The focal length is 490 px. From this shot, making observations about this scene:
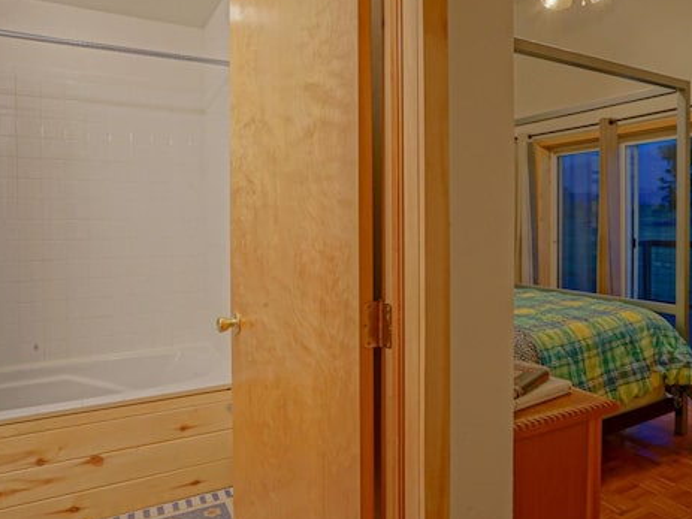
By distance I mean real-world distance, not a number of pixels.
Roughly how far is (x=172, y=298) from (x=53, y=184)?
3.11ft

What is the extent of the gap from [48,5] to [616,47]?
4133 mm

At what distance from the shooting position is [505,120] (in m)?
0.86

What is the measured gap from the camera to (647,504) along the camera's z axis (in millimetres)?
2001

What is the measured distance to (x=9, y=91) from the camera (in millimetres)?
2774

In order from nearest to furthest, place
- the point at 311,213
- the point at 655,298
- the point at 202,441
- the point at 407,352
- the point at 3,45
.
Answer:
the point at 407,352 → the point at 311,213 → the point at 202,441 → the point at 3,45 → the point at 655,298

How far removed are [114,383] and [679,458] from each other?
3.02 metres

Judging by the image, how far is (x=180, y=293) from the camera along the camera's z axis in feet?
10.6

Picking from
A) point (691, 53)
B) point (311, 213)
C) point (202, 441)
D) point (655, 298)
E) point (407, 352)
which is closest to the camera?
point (407, 352)

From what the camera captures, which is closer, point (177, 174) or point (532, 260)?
point (177, 174)

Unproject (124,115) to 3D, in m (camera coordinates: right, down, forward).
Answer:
(-1.36, -0.88, 3.04)

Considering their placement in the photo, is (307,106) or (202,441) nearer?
(307,106)

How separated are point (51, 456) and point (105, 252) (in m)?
1.42

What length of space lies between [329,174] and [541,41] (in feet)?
14.5

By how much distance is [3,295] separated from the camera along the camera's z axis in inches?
111

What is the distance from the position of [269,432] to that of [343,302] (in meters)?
0.55

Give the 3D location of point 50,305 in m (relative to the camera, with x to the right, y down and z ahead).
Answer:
(-1.70, 0.26, 2.91)

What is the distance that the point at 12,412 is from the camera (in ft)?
6.25

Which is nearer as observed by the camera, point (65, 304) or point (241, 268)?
point (241, 268)

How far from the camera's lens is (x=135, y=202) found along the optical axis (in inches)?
122

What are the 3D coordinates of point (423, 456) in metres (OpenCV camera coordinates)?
(0.13, 0.32, 0.80)

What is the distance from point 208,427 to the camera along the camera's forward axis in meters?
2.13

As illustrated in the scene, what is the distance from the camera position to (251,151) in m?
1.37
